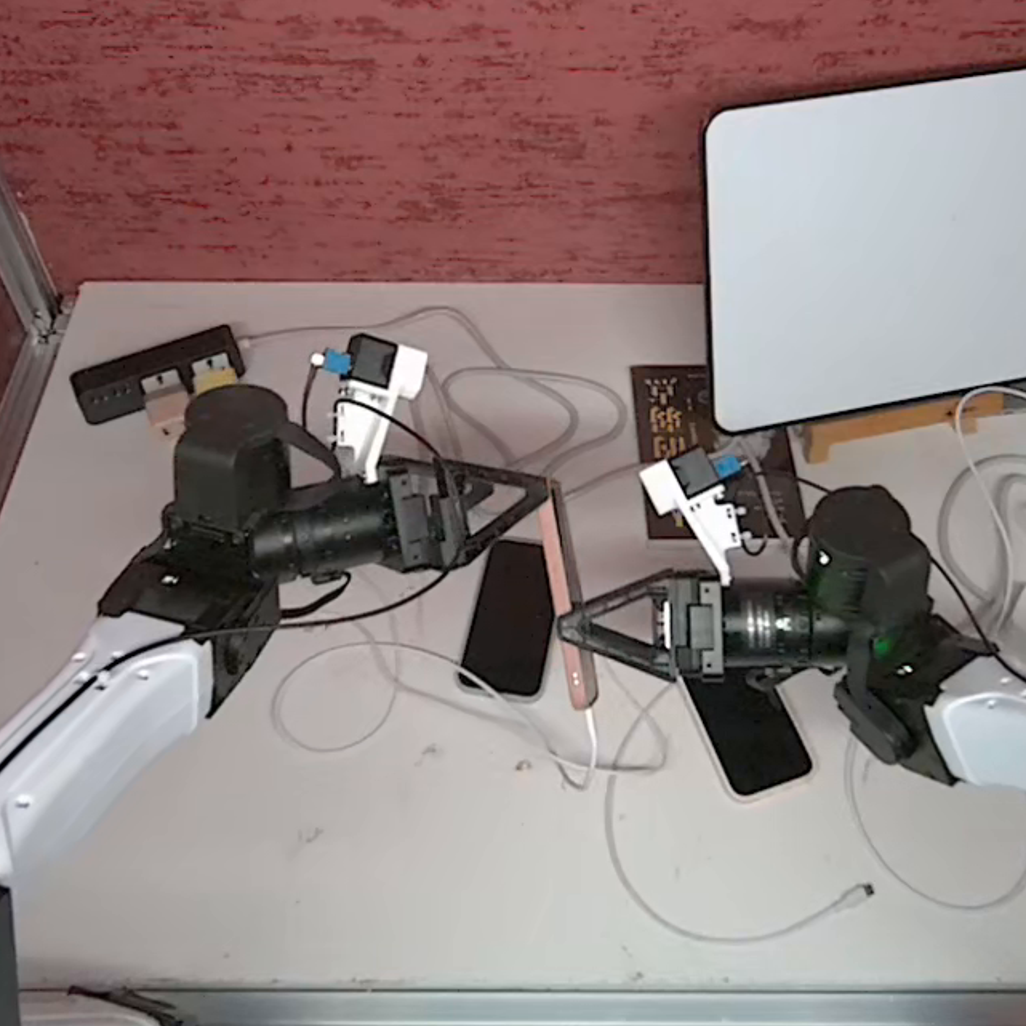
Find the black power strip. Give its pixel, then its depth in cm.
(112, 389), 111.5 cm
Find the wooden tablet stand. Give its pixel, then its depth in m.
(818, 440), 1.081 m
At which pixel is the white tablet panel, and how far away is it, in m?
(993, 218), 1.043 m
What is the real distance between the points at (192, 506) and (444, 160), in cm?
58.0
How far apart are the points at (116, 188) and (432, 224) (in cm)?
31.7
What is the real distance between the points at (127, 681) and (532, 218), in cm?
73.9
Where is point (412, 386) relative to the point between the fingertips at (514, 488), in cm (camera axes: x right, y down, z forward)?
-6.4, -6.8, -4.4
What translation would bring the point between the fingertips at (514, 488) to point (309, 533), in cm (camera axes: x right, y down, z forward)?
-12.0, 2.1, -8.3
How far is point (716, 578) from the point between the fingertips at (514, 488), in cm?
15.1
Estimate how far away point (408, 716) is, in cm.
93.7
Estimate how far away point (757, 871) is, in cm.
87.3
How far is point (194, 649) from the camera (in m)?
0.59
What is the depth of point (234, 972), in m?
0.82
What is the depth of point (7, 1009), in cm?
44.1
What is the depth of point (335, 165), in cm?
113.5
